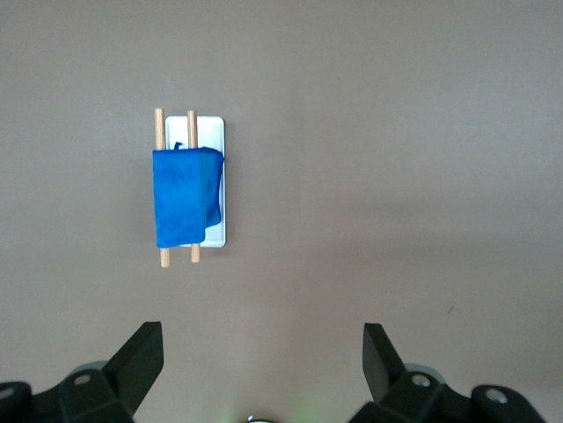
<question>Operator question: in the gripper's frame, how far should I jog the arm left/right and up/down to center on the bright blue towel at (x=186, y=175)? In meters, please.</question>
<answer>left 0.140, up 0.091</answer>
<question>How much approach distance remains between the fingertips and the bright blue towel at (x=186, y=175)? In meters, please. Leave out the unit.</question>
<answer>0.367</answer>
